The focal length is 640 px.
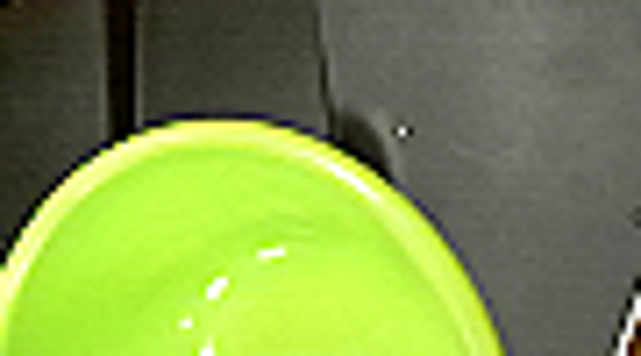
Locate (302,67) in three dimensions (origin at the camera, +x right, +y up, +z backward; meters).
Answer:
(-0.013, 0.087, -0.504)

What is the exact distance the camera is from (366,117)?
44.0 cm

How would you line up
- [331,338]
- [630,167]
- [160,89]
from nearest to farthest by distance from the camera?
[331,338], [630,167], [160,89]

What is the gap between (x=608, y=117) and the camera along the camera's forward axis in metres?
0.37

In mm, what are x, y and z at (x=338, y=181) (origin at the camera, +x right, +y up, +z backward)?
(4, -1, -125)

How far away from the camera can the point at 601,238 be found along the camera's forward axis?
0.37 metres

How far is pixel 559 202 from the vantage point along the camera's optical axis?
1.249ft

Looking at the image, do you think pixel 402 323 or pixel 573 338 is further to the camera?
pixel 573 338

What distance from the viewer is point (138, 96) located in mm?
577

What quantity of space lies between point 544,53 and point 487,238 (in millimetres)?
123

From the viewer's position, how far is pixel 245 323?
170 millimetres

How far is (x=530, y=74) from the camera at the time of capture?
0.40 m

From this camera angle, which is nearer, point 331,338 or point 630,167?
point 331,338

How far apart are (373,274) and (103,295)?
0.06m

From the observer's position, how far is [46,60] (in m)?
0.58

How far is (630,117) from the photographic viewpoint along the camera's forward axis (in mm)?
369

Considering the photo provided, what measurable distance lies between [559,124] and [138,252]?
299 millimetres

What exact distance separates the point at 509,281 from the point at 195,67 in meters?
0.32

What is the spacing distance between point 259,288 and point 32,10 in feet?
1.71

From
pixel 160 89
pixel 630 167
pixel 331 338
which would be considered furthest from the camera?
pixel 160 89

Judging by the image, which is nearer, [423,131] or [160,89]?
[423,131]

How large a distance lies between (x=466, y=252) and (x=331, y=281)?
0.25m

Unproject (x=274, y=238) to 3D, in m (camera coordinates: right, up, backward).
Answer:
(-0.012, -0.015, -0.169)
